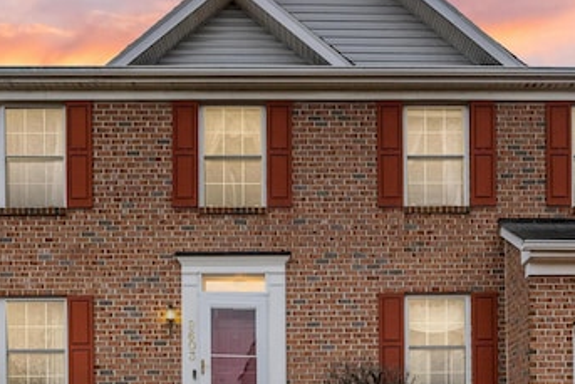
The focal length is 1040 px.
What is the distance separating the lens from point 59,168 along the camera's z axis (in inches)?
610

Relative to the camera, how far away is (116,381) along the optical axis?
598 inches

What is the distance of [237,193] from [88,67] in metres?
2.80

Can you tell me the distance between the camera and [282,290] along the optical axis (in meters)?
15.2

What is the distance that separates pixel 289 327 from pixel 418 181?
2.85m

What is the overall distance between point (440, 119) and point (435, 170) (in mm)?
755

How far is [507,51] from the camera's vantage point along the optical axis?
16.1 metres

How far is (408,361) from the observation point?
596 inches

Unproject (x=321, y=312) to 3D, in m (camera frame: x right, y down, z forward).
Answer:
(0.49, 1.75, 15.17)

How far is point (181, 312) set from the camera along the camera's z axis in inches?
599

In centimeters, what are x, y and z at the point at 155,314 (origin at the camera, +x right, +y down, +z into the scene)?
(-191, 176, 1524)

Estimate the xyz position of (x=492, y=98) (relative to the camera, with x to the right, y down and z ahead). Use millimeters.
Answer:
(3030, -1390, 15329)

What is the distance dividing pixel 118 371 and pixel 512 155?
21.5 ft

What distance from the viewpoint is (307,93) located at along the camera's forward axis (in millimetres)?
15310

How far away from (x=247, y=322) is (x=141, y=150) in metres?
2.95

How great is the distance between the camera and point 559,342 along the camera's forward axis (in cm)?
1351

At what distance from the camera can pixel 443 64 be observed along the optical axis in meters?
16.9

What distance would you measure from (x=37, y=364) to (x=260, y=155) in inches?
174
